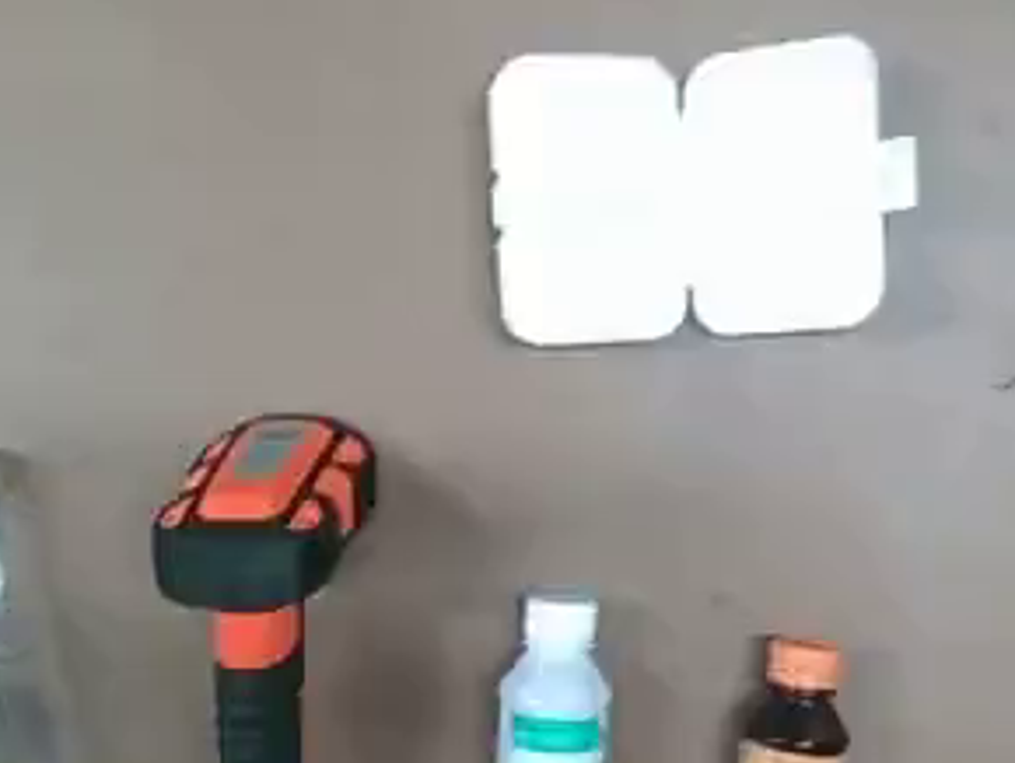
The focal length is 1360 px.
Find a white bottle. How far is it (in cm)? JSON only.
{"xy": [554, 694], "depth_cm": 53.8}
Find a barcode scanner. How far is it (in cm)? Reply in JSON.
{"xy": [260, 526], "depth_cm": 46.5}
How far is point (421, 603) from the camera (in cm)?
57.7
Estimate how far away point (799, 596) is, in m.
0.567
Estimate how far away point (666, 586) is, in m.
0.570
